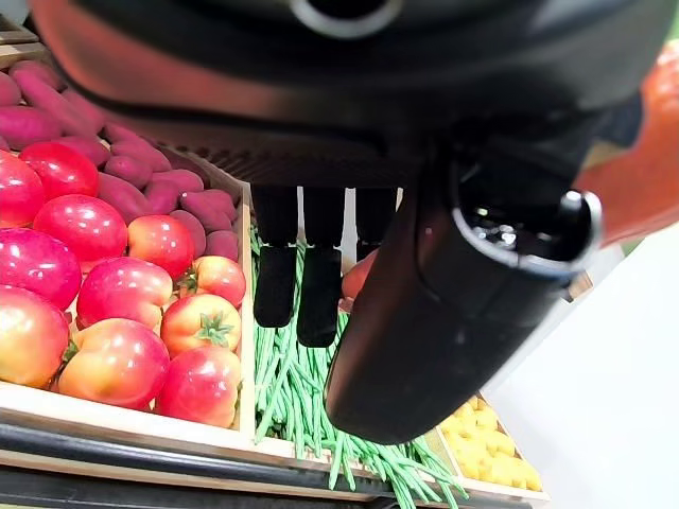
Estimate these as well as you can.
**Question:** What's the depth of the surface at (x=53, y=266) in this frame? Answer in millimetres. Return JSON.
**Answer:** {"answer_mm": 245}

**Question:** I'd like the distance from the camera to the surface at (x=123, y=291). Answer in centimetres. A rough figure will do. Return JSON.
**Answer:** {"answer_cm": 28}

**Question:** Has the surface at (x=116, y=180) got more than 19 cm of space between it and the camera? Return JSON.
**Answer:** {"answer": true}

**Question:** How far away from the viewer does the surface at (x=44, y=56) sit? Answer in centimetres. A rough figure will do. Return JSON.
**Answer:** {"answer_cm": 47}

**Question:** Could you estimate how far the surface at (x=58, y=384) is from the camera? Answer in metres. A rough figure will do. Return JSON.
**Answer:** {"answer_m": 0.21}

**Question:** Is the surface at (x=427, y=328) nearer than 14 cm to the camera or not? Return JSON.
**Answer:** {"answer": true}

